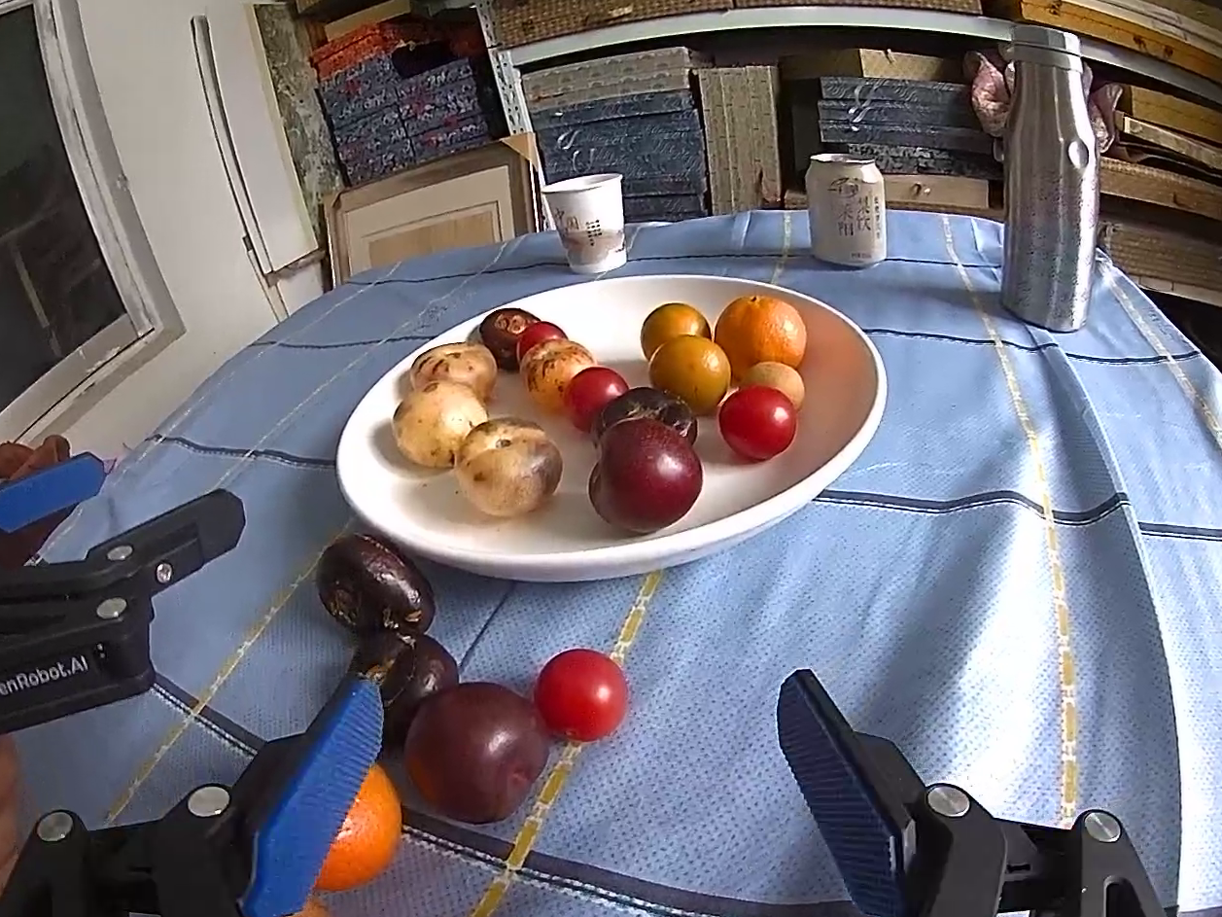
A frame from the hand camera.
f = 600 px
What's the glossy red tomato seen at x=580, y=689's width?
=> 26 mm
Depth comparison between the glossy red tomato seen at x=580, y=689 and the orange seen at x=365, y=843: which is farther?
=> The glossy red tomato
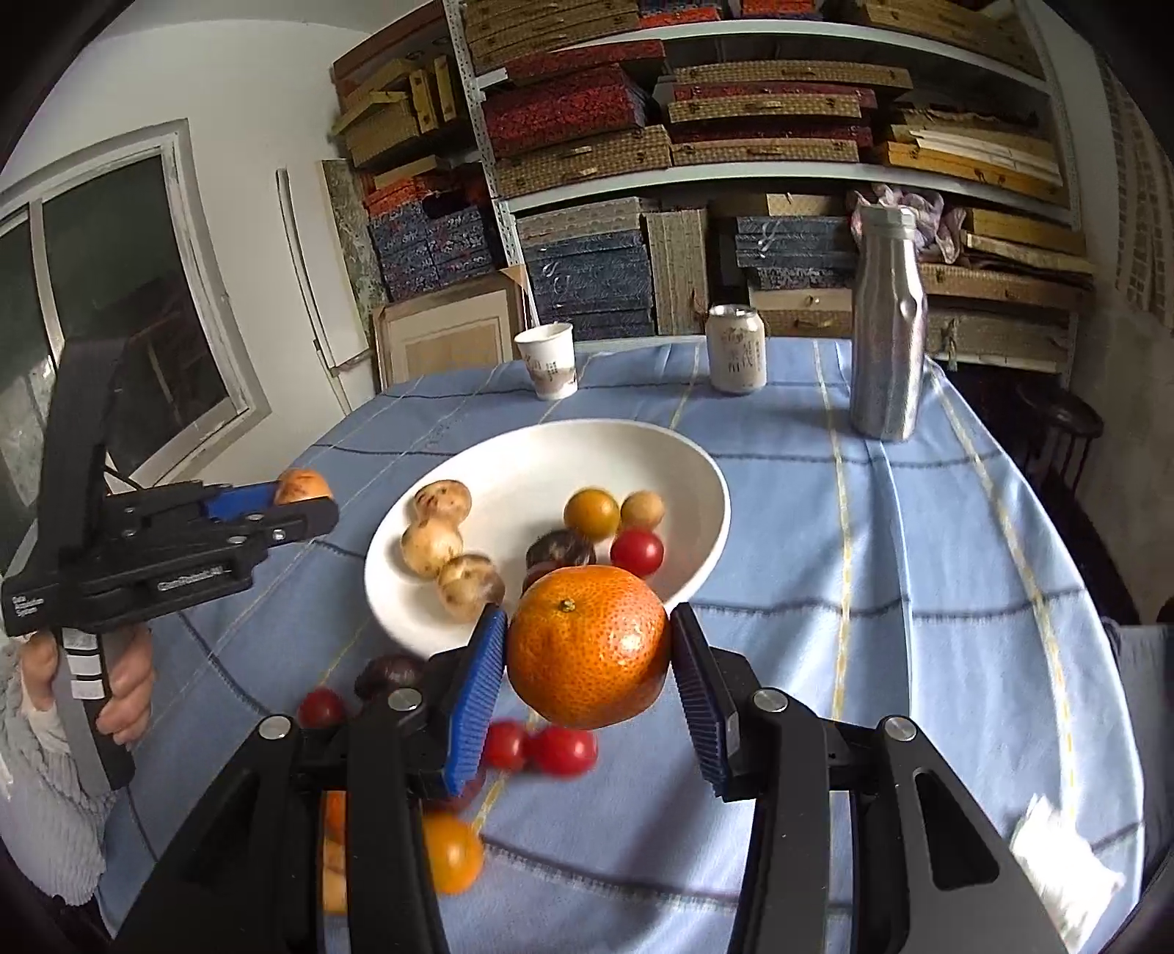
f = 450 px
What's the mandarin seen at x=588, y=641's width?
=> 42 mm
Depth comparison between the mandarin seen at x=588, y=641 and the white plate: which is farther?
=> The white plate
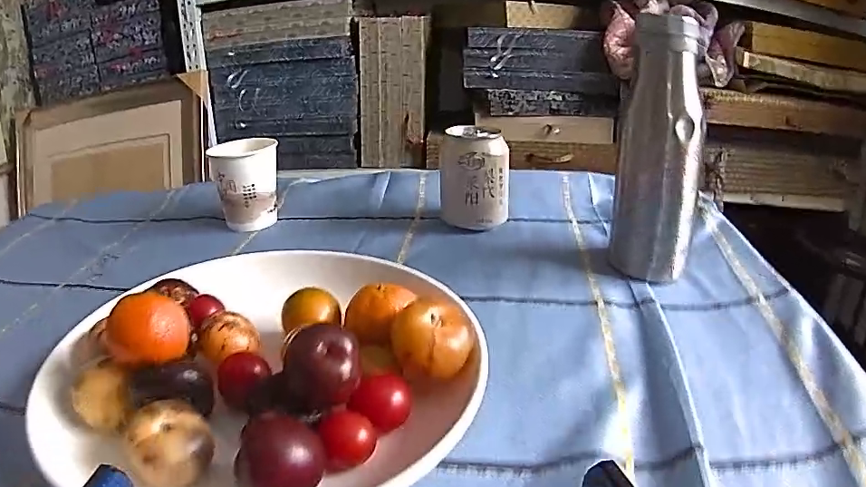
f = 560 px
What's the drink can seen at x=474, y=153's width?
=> 62 mm
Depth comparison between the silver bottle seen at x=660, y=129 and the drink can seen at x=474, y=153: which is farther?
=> The drink can
